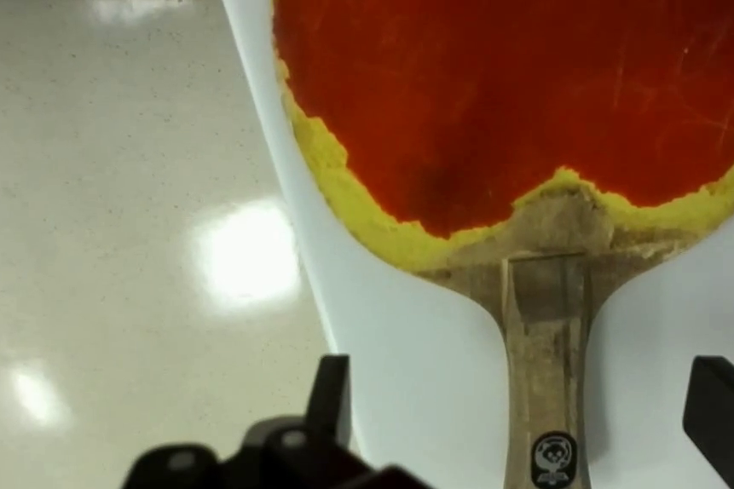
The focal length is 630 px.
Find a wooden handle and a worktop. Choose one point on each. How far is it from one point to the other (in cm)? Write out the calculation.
Wooden handle: at (548, 383), depth ≈ 20.0 cm
Worktop: at (430, 365), depth ≈ 21.5 cm
Gap in the image plane ≈ 3.7 cm
Depth gap = 21.5 - 20.0 = 1.5 cm
Distance = √(gap in the image plane² + depth gap²) = √(3.7² + 1.5²) = 4.0 cm
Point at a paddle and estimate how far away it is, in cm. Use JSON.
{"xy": [533, 152], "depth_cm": 18.0}
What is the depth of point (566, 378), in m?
0.199
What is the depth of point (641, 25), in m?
0.171
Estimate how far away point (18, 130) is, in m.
1.062
